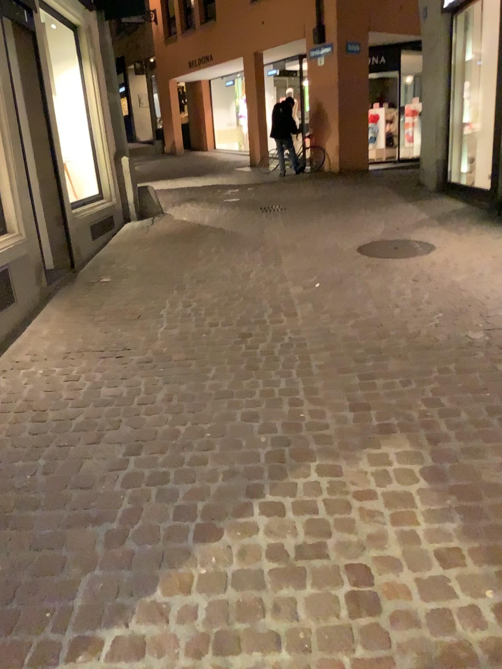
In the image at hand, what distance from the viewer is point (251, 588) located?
1698 mm

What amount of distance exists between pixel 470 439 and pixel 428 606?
920 mm

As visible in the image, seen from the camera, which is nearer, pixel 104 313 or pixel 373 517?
pixel 373 517

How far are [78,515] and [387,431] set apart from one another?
4.32 ft

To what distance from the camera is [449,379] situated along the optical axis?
2.83 m

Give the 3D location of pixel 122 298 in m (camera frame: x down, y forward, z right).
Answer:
(-0.23, 4.44, -1.02)

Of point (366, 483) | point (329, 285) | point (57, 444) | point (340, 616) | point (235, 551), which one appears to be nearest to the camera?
point (340, 616)

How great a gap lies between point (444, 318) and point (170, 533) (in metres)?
2.37

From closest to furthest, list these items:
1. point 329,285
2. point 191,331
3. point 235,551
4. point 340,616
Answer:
point 340,616 → point 235,551 → point 191,331 → point 329,285

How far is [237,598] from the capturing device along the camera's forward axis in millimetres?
1663

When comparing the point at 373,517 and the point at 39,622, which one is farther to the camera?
the point at 373,517

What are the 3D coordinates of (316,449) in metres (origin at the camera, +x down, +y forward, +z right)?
(0.52, 2.36, 0.28)

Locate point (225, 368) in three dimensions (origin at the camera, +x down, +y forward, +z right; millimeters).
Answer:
(234, 3148, -142)

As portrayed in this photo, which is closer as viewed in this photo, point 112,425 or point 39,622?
point 39,622

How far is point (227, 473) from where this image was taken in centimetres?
224

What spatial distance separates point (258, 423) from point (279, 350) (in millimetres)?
828

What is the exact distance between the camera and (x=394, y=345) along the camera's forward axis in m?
3.27

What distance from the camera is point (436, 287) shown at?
13.6 ft

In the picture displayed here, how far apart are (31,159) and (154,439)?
2996 millimetres

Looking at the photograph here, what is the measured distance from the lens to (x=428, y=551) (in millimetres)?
1783

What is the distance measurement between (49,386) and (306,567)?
1868mm

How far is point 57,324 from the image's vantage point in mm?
3963

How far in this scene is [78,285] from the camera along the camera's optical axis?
4.87 meters
